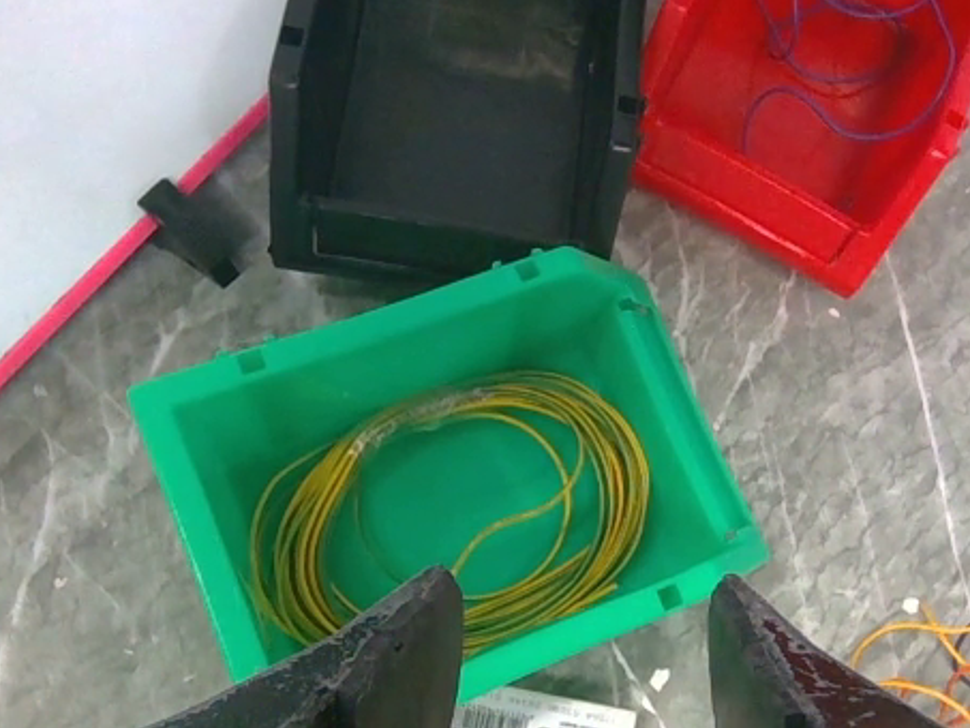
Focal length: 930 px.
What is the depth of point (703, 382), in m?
0.387
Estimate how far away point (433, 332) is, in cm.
29.4
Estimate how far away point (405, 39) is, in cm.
39.3
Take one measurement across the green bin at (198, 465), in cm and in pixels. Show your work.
Physical size ≈ 18.1 cm
Edge pixels: (199, 582), (694, 396)
Apparent size = sqrt((694 - 199)^2 + (582 - 396)^2) = 529 px
